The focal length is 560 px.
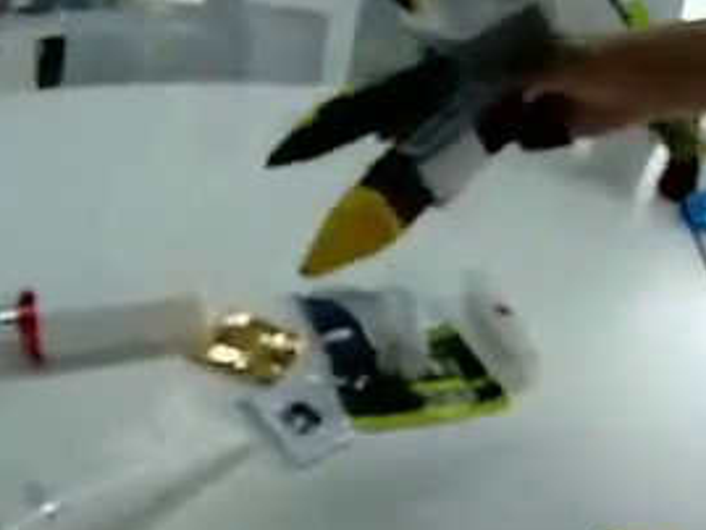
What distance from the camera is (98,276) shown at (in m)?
0.41

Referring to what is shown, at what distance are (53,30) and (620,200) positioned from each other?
2.05 m

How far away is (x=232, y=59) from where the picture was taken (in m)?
1.23

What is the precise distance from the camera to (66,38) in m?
1.08

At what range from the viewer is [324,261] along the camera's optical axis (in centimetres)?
25.3

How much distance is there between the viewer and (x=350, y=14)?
2.87 metres

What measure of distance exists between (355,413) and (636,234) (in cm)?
63.3

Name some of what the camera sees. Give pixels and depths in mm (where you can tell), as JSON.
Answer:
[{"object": "gold foil sachet", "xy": [248, 350], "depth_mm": 365}, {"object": "bottle", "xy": [366, 318], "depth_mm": 419}, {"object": "long white tube", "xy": [124, 489], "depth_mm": 231}, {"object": "green-black packet", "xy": [442, 371], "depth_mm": 381}, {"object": "red band", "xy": [27, 329]}, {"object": "small sachet", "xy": [300, 418], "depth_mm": 318}]

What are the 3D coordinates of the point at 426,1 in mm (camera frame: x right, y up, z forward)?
(37, 125, 243)

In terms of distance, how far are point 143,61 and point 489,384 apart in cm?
112.1

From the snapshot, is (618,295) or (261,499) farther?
(618,295)

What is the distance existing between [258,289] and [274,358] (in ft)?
0.29

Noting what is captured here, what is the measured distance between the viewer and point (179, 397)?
31.3cm

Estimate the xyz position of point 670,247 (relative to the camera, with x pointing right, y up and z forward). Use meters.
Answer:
(0.490, 0.034, 0.759)

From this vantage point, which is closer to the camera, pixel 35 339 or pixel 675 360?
pixel 35 339

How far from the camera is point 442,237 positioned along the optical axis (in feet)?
1.95

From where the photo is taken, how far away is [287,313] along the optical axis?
414 millimetres

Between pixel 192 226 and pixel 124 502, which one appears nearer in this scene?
pixel 124 502
